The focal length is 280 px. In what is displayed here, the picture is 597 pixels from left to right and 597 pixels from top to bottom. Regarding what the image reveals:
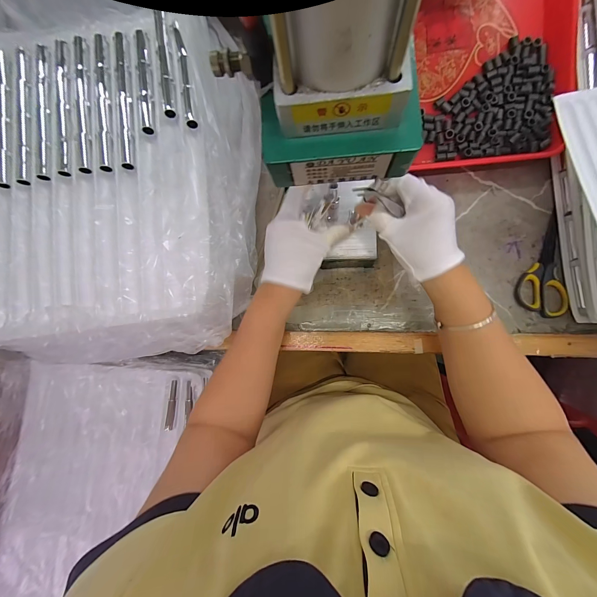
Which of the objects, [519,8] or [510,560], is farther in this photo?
[519,8]

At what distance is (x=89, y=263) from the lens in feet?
1.148

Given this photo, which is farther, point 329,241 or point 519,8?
point 519,8

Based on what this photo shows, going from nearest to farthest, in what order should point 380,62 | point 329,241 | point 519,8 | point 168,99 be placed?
point 380,62, point 329,241, point 168,99, point 519,8

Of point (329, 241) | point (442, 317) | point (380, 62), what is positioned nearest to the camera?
point (380, 62)

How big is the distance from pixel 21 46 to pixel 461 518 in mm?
733

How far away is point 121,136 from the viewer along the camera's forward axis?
14.51 inches

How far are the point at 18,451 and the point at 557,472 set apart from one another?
0.738 meters

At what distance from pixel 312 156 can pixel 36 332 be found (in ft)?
1.272

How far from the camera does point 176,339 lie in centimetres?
30.7

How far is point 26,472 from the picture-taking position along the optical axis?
1.500ft

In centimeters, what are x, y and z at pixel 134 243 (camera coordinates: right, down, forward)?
(-20.8, -6.9, 34.9)

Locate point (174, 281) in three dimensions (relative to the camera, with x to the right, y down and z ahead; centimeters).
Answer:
(-14.8, -2.0, 32.9)

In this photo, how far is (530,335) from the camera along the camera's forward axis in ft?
1.202

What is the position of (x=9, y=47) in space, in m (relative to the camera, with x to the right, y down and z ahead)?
(-0.407, -0.353, 0.388)

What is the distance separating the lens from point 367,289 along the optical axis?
415 millimetres

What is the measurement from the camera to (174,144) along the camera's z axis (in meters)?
0.364

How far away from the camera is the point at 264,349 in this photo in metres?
0.328

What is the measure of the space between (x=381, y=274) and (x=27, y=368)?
1.991 ft

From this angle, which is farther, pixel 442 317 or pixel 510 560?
pixel 442 317

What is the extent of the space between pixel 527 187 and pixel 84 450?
0.816 m

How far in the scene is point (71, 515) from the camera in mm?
442

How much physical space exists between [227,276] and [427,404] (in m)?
0.358
